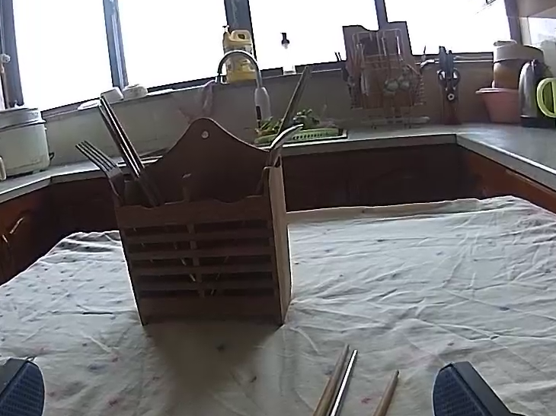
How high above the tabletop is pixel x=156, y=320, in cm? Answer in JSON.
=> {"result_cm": 0.0}
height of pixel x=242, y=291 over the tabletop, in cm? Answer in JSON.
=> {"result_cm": 2.9}
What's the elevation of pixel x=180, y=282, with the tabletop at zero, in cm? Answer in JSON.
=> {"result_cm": 4.0}
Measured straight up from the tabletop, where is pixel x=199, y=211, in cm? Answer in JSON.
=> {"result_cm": 10.7}
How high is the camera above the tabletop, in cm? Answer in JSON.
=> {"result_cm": 19.3}
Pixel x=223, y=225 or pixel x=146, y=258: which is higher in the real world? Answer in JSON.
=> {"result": "pixel x=223, y=225"}
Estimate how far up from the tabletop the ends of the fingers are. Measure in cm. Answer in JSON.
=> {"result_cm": 12.5}
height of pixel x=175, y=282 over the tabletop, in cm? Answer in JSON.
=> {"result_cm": 4.0}
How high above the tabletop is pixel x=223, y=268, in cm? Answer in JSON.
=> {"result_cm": 5.3}
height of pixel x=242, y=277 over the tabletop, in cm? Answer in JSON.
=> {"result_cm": 4.3}
